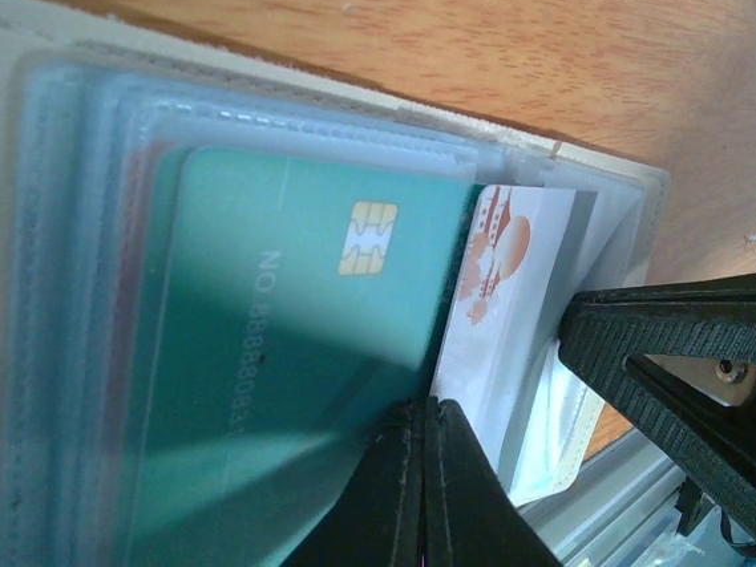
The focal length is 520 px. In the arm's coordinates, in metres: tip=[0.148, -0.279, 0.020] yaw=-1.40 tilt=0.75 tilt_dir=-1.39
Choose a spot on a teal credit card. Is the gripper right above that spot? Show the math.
Teal credit card: pixel (299, 278)
Spot straight below the gripper: (419, 424)
Error right in the picture ~ -0.019 m
Error up in the picture ~ 0.037 m
Picture right, in the arm's axes = (cos(yaw), sin(yaw)) = (cos(-1.40), sin(-1.40)) = (0.170, -0.985)
Picture up, in the arm's axes = (-sin(yaw), cos(yaw)) = (0.985, 0.170)
Move = error right * picture right + error up * picture up = -0.019 * (0.170, -0.985) + 0.037 * (0.985, 0.170) = (0.033, 0.025) m
Target = tip + move = (0.148, -0.279) + (0.033, 0.025) = (0.181, -0.254) m
Length of the move = sqrt(0.033**2 + 0.025**2) = 0.041 m
Lined up (within 0.02 m)? 0.041 >= 0.02, so no
